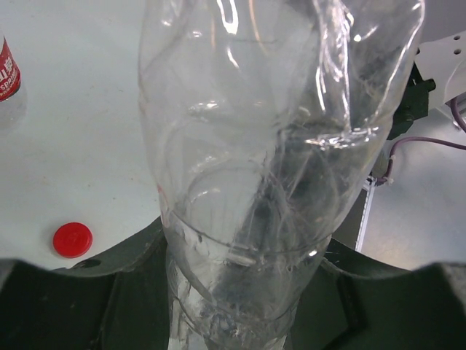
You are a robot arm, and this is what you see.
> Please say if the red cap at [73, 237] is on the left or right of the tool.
left
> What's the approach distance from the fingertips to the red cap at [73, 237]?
around 41 millimetres
